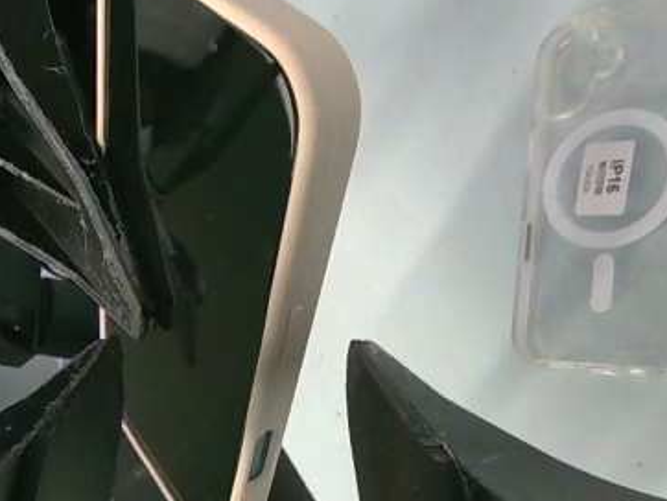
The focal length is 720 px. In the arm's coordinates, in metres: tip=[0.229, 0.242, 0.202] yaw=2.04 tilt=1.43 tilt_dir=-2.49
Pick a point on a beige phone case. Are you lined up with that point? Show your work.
Beige phone case: at (315, 67)
Going straight down, the gripper lands at: (241, 352)
Gap right in the image ≈ 0.054 m
Gap up in the image ≈ 0.024 m
Image right, in the arm's axes = (cos(yaw), sin(yaw)) = (cos(2.04), sin(2.04)) = (-0.452, 0.892)
Image up, in the arm's axes = (-sin(yaw), cos(yaw)) = (-0.892, -0.452)
Move = gap right · image right + gap up · image up = 0.054 · (-0.452, 0.892) + 0.024 · (-0.892, -0.452) = (-0.046, 0.037) m
Target = tip + move = (0.229, 0.242) + (-0.046, 0.037) = (0.183, 0.279) m
Length of the move = √((-0.046)² + 0.037²) = 0.059 m
Lined up (within 0.02 m)? 0.059 ≥ 0.02, so no
